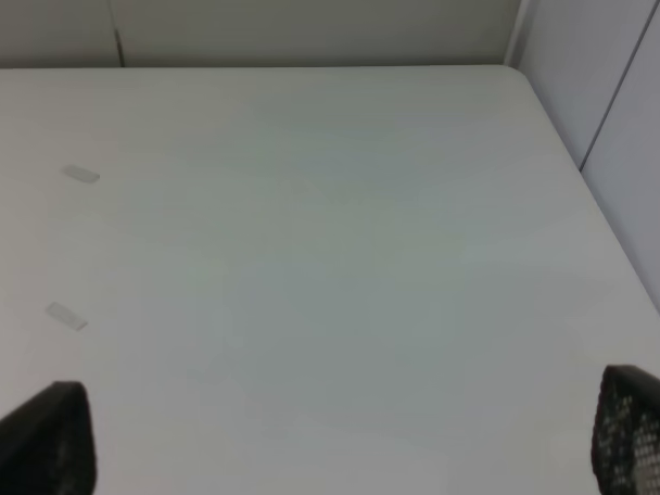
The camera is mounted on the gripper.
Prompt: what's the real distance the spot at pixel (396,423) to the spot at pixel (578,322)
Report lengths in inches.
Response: About 6.2 in apart.

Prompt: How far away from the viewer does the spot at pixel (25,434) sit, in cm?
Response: 9.2 cm.

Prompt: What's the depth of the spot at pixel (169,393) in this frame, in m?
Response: Depth: 0.408 m.

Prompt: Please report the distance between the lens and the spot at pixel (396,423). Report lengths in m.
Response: Roughly 0.403 m from the viewpoint.

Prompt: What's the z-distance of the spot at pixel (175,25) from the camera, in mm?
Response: Roughly 642 mm from the viewpoint.

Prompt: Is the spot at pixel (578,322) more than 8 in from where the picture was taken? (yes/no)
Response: Yes

